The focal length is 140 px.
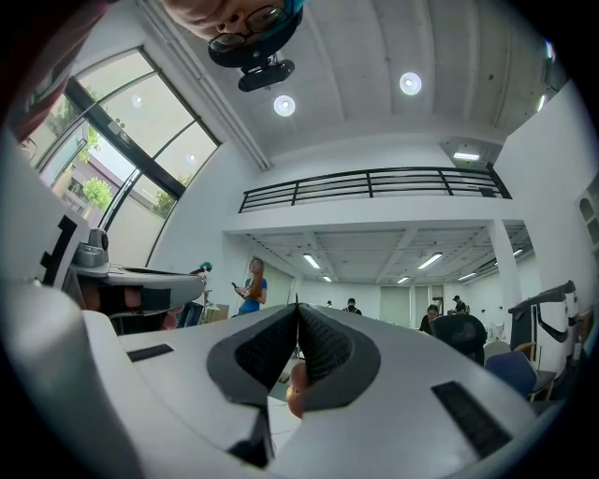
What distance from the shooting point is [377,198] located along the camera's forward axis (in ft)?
6.403

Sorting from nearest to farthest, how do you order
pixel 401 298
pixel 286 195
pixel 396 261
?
pixel 286 195
pixel 396 261
pixel 401 298

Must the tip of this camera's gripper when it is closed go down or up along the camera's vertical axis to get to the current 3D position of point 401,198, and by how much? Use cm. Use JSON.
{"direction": "up", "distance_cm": 61.8}

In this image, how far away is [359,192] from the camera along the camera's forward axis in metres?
2.285

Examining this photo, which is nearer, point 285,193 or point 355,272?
point 285,193

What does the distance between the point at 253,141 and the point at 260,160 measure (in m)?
0.611

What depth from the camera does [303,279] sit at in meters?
6.754

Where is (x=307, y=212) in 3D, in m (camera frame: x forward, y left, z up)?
(2.311, -0.104, 0.398)

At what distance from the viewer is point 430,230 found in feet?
6.978

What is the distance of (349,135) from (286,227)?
2895mm

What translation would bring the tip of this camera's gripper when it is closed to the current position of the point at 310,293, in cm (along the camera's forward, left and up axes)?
(622.2, -43.2, -258.9)

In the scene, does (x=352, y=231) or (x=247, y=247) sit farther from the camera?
(x=247, y=247)

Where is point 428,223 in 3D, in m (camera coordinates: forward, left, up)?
(1.599, -1.797, 0.194)

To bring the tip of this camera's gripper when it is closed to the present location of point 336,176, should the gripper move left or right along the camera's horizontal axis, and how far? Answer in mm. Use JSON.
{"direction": "right", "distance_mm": 713}

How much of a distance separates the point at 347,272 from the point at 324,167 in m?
3.832

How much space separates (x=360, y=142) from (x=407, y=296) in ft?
20.133

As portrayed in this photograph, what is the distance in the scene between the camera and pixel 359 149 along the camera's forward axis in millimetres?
2967

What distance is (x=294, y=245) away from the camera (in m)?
3.741

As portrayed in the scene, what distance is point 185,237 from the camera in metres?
2.170

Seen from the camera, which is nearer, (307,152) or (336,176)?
(336,176)

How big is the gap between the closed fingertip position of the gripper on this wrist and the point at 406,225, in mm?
2292

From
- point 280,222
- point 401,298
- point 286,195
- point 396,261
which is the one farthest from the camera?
point 401,298

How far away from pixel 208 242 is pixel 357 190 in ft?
10.167

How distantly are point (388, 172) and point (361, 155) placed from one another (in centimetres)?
87.5

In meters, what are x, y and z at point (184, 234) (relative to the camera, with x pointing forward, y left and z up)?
(2.153, 2.121, 0.045)

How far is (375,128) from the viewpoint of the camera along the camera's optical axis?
2827 millimetres

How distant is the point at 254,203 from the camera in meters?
3.304
